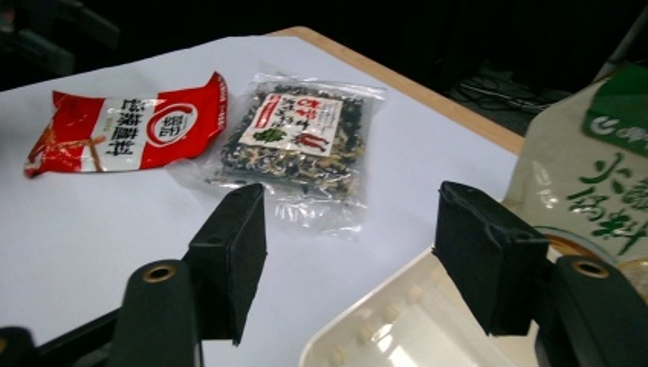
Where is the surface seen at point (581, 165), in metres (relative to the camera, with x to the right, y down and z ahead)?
(0.176, -0.012, 0.225)

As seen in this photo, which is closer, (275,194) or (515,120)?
(275,194)

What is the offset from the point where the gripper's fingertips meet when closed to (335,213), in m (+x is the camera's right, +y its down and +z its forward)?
(0.002, 0.022, 0.204)

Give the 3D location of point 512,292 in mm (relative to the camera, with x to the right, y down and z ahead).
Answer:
(40, 23, 70)

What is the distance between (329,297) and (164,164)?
0.764 feet

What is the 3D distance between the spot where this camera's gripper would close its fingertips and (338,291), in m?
0.18

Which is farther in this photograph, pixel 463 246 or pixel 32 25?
pixel 32 25

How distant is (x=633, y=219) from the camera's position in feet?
0.69

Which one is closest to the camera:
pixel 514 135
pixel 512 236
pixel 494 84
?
pixel 512 236

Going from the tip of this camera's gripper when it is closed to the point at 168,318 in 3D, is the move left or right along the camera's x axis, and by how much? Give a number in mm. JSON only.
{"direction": "left", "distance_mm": 33}

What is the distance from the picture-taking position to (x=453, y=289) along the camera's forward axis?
257mm

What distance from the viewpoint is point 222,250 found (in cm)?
6.6

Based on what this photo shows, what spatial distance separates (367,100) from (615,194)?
0.984 ft

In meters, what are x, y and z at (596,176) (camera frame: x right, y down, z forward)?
(0.182, -0.005, 0.220)

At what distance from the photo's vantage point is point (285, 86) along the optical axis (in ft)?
1.53

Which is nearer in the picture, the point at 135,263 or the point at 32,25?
the point at 135,263

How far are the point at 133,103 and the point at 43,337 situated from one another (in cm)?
30.0

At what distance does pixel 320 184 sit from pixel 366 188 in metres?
0.05

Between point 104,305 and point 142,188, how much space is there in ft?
0.41

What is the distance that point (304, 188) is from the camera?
32.5 cm

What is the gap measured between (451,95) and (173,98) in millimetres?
1684

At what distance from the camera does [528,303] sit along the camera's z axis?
71 mm

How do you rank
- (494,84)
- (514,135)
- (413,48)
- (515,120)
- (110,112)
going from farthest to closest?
(494,84)
(515,120)
(413,48)
(514,135)
(110,112)

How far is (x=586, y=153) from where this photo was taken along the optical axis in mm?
220

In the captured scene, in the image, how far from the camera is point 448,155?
397 mm

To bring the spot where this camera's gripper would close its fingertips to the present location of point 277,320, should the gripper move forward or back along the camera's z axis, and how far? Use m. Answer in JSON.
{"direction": "forward", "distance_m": 0.139}

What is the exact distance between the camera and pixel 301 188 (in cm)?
32.5
